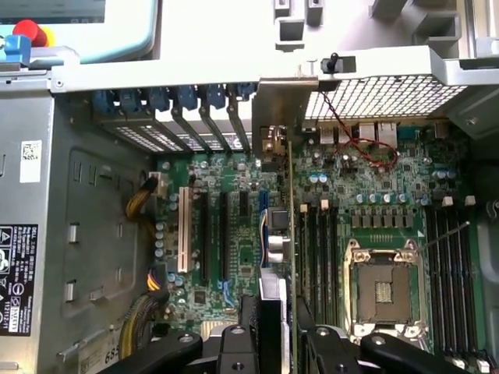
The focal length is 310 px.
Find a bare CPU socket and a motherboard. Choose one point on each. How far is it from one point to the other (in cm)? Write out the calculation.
Bare CPU socket: pixel (382, 292), depth ≈ 29.8 cm
Motherboard: pixel (390, 195), depth ≈ 30.6 cm
Offset in the image plane ≈ 9.6 cm
Depth offset = 30.6 - 29.8 = 0.8 cm
Total distance = sqrt(offset in the image plane^2 + depth offset^2) = sqrt(9.6^2 + 0.8^2) = 9.6 cm
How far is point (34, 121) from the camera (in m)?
0.188
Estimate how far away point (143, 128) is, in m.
0.243
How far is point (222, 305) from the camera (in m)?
0.311
